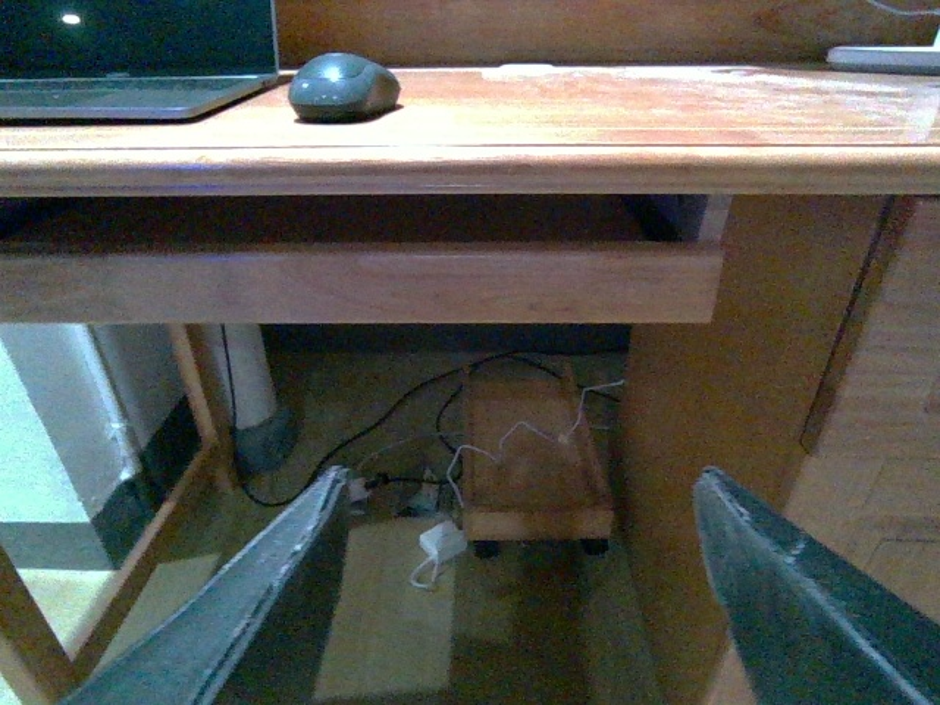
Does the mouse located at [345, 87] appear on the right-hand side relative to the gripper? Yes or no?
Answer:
No.
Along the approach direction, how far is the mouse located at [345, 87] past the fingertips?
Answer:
Roughly 34.0 centimetres.
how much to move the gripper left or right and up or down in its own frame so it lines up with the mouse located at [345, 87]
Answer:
Left 9.0 centimetres, up 3.3 centimetres.
